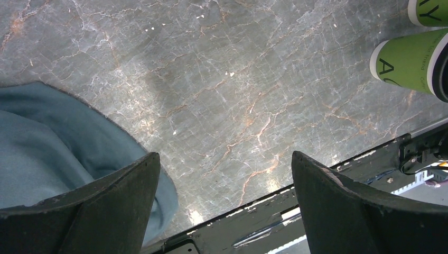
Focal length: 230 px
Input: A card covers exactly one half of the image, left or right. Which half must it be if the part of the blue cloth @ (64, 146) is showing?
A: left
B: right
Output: B: right
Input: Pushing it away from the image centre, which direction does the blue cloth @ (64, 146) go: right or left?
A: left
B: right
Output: A: left
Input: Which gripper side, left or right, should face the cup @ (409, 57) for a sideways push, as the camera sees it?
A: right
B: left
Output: A: right
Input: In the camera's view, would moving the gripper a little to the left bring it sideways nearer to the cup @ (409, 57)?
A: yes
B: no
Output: B: no
